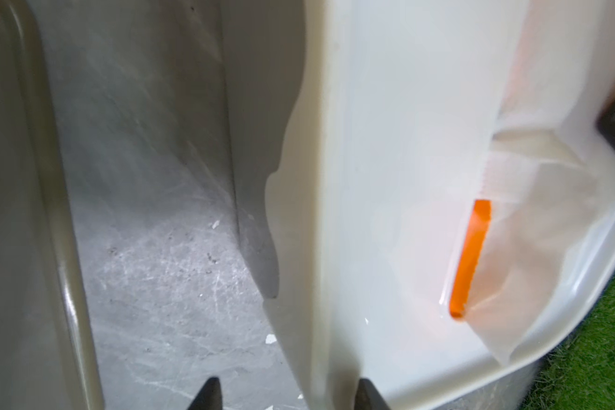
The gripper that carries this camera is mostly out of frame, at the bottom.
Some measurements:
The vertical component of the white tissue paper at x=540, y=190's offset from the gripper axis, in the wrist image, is 56 millimetres up.
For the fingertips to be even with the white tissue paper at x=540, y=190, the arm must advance 18 millimetres.
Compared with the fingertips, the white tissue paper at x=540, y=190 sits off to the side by 71 millimetres right.
